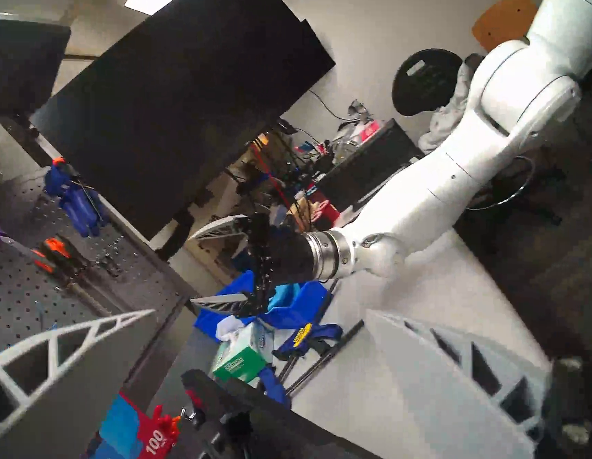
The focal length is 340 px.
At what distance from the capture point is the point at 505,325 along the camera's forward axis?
404 mm

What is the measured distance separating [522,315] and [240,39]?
4.876 feet

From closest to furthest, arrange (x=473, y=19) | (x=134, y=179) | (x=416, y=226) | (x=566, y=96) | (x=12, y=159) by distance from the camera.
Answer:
(x=566, y=96) → (x=416, y=226) → (x=134, y=179) → (x=12, y=159) → (x=473, y=19)

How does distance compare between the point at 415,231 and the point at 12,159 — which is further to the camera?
the point at 12,159

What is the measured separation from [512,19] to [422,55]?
1.661 feet

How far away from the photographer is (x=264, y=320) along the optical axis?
0.83 m

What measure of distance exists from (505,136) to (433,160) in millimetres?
95

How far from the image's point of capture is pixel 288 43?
0.76m

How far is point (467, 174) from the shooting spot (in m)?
0.44

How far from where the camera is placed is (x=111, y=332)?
81mm

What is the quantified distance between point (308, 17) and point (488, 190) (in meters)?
1.55

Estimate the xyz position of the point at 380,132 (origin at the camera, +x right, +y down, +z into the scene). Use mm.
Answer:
(256, -285, 991)

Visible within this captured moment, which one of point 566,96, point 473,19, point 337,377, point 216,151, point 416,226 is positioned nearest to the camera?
point 566,96

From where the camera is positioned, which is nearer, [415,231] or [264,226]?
[264,226]

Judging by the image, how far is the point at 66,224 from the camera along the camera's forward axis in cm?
71.9

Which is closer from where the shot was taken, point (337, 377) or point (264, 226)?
point (264, 226)

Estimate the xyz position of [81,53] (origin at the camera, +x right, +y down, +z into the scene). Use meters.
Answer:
(-0.887, -0.743, 1.209)

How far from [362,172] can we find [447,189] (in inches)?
24.07

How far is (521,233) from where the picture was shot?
1700 mm

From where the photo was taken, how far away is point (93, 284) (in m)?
0.67

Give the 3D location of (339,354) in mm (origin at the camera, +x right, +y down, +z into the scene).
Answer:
(81, 222, 593)

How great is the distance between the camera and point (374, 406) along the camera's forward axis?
1.482 ft

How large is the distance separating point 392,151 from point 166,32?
2.286ft
